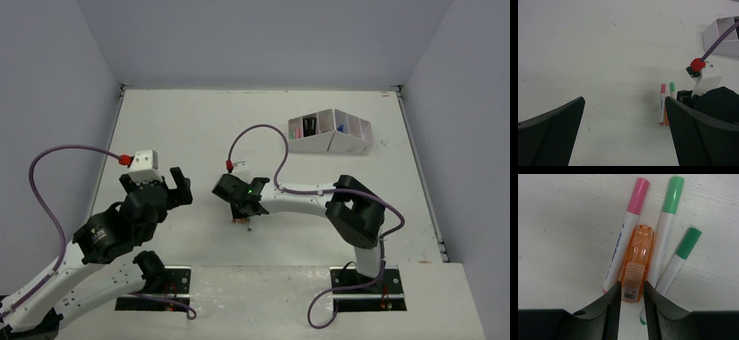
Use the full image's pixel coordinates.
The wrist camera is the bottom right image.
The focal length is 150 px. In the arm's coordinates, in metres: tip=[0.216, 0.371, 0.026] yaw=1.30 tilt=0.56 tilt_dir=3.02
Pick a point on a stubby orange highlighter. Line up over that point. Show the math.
Stubby orange highlighter: pixel (639, 252)
Where the gripper would land: (633, 279)
Error right in the picture ~ 0.006 m
Error up in the picture ~ 0.028 m
Picture right, in the arm's axes = (cos(yaw), sin(yaw)) = (cos(1.30), sin(1.30)) = (0.267, 0.964)
Picture up, in the arm's axes = (-sin(yaw), cos(yaw)) = (-0.964, 0.267)
Move = error right * picture right + error up * picture up = 0.006 * (0.267, 0.964) + 0.028 * (-0.964, 0.267) = (-0.025, 0.013) m
New position = tip + move = (0.216, 0.371) + (-0.025, 0.013) = (0.191, 0.384) m
Length of the move = sqrt((-0.025)**2 + 0.013**2) = 0.028 m
Lined up to begin with (within 0.02 m)? 0.028 >= 0.02, so no
